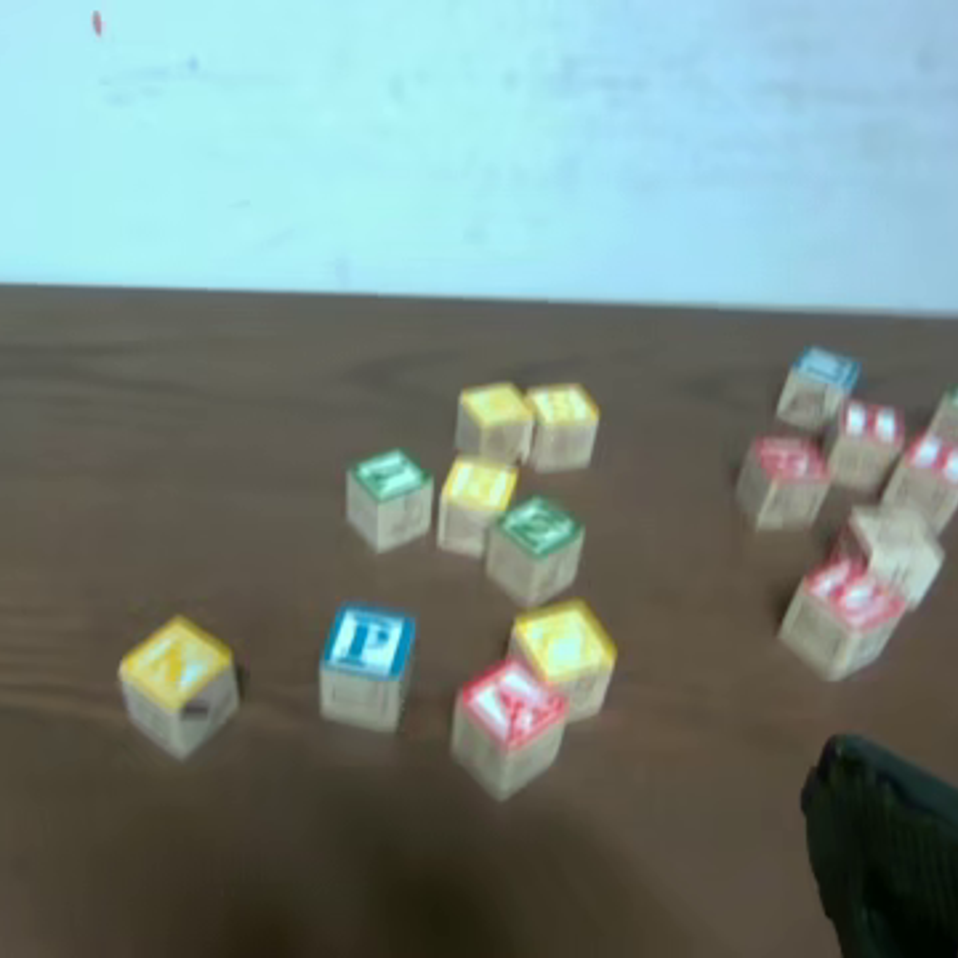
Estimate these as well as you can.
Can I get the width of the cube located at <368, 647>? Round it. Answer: In reality, the cube located at <368, 647> is 3 cm wide.
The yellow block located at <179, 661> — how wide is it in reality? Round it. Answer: Measured across, the yellow block located at <179, 661> comes to 3 cm.
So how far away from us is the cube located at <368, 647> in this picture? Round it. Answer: The photo places the cube located at <368, 647> at a depth of 32 cm.
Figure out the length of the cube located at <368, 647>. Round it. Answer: Judging from the image, the cube located at <368, 647> is about 4 cm long.
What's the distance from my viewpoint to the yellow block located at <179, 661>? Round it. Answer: Seen from the camera, the yellow block located at <179, 661> lies at a depth of 31 cm.
